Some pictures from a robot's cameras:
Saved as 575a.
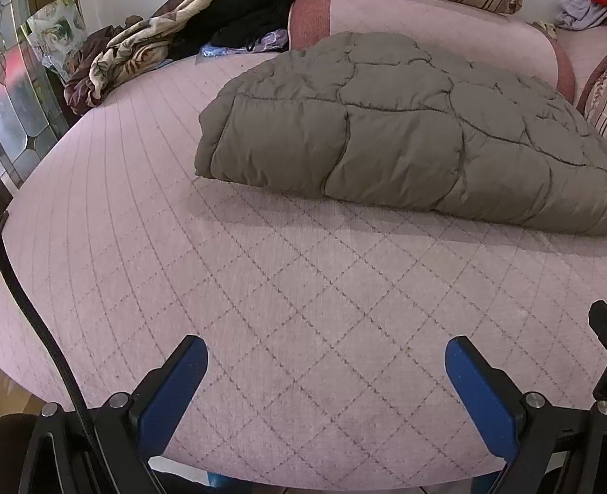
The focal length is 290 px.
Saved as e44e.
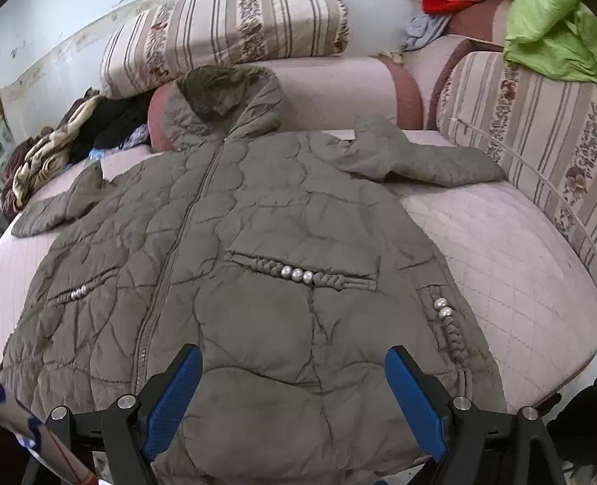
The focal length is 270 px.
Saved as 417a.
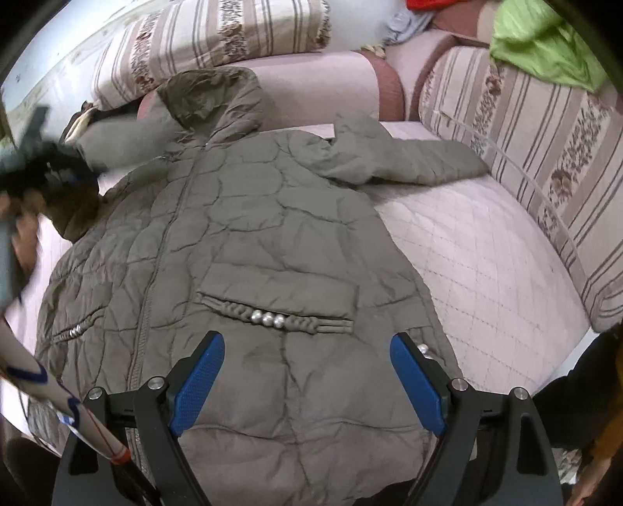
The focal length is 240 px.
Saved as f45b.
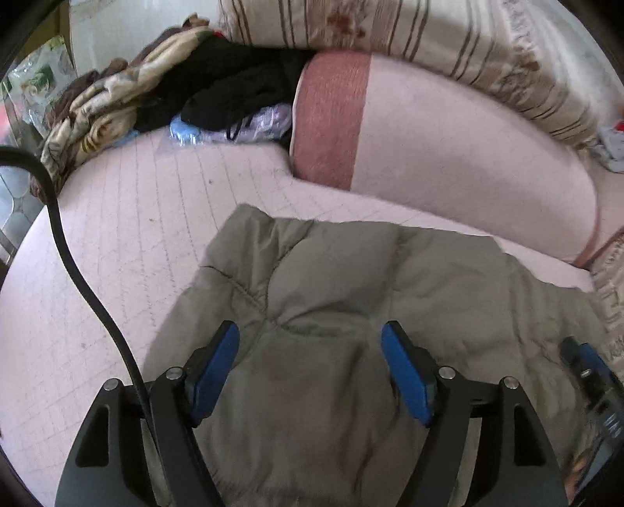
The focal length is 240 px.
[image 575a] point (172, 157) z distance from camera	33 centimetres
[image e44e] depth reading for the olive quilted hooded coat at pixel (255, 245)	25 centimetres
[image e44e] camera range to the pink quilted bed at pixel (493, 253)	29 centimetres
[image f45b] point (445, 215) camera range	35 centimetres
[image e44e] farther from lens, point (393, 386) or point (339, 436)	Point (339, 436)
